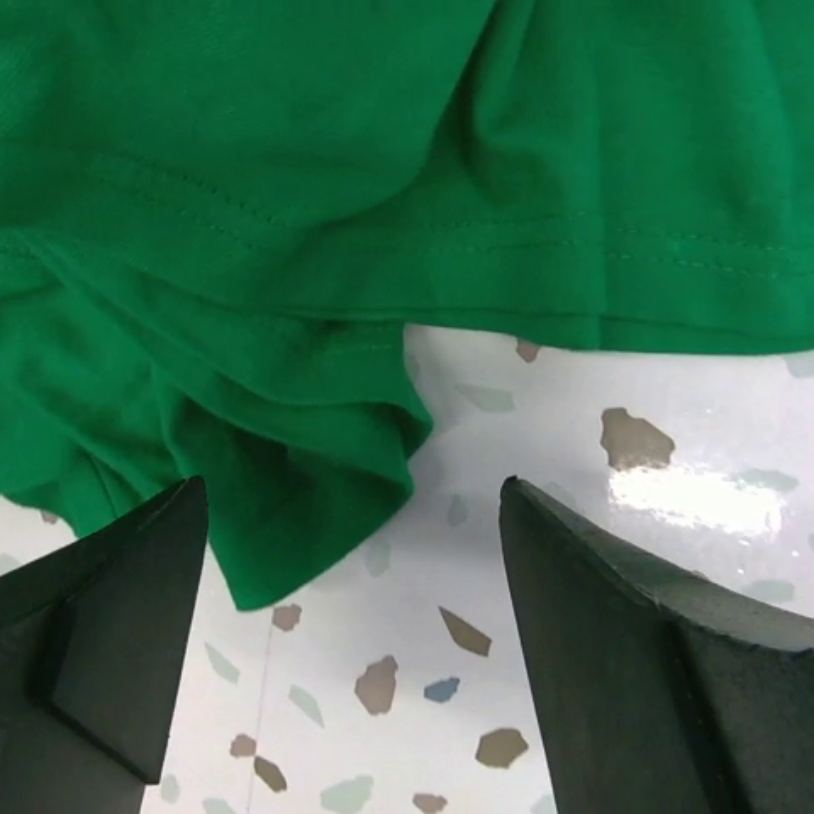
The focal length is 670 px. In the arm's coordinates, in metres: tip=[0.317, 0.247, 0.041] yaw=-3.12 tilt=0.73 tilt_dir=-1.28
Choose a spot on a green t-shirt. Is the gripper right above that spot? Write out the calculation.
Green t-shirt: pixel (124, 245)
Going straight down, the gripper lands at: (368, 478)
Error right in the picture ≈ -0.030 m
Error up in the picture ≈ 0.054 m
Picture right, in the arm's axes = (cos(yaw), sin(yaw)) = (cos(-3.12), sin(-3.12)) = (-1.000, -0.022)
Picture up, in the arm's axes = (-sin(yaw), cos(yaw)) = (0.022, -1.000)
Move = error right × picture right + error up × picture up = -0.030 × (-1.000, -0.022) + 0.054 × (0.022, -1.000) = (0.031, -0.053) m
Target = tip + move = (0.317, 0.247) + (0.031, -0.053) = (0.348, 0.194) m
Distance to move = √(0.031² + (-0.053)²) = 0.061 m
Lined up (within 0.02 m)? 0.061 ≥ 0.02, so no
